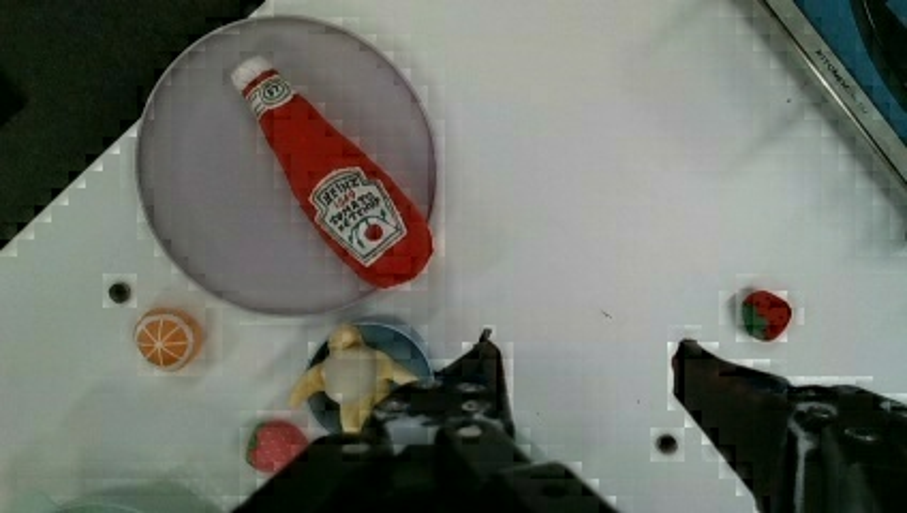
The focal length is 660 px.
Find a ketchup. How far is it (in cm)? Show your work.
Position in the image: (336, 187)
Edges: (240, 92), (418, 271)
Span in pixels = √((418 - 240)² + (271 - 92)²) = 252 px
Real span ≈ 19.6 cm
Distance from the camera = focal length · real span / span in pixels = 660 · 19.6 / 252 = 51.3 cm
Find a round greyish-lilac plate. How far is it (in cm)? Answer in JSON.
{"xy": [202, 225], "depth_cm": 53.7}
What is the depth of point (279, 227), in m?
0.543
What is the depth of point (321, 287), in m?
0.545
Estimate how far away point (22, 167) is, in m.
1.191
